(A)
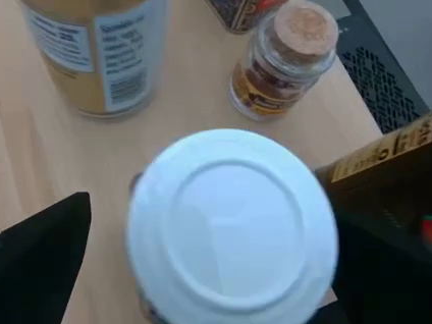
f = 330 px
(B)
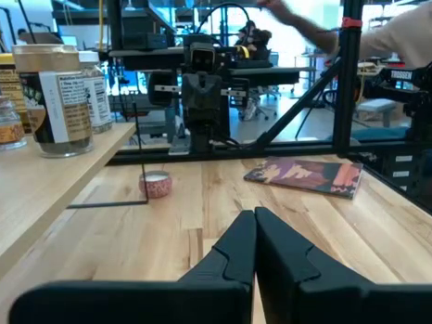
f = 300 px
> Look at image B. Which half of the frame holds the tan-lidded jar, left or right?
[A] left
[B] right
A
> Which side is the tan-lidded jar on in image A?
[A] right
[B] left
A
